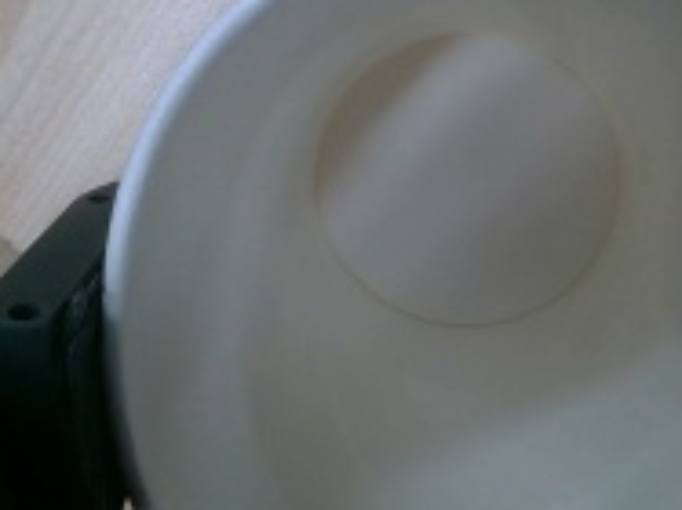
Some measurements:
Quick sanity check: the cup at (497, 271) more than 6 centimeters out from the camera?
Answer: yes
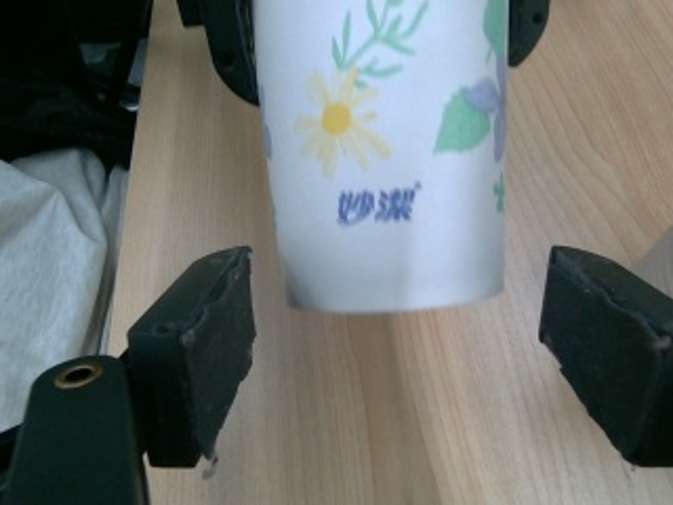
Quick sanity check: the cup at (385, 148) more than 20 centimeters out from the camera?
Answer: no
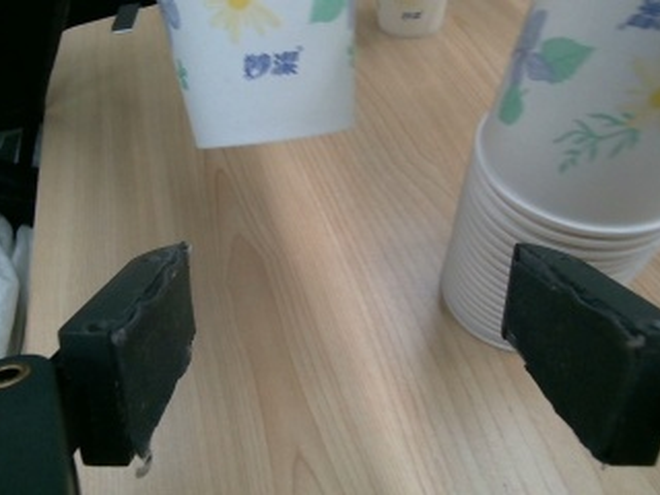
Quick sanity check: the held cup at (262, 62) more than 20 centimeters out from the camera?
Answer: no
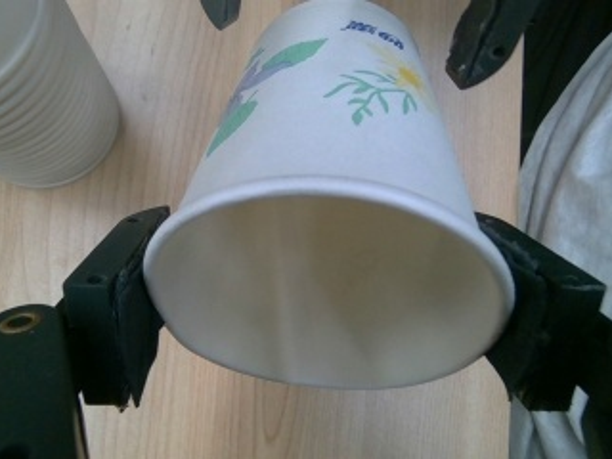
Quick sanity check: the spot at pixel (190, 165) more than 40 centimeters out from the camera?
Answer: no
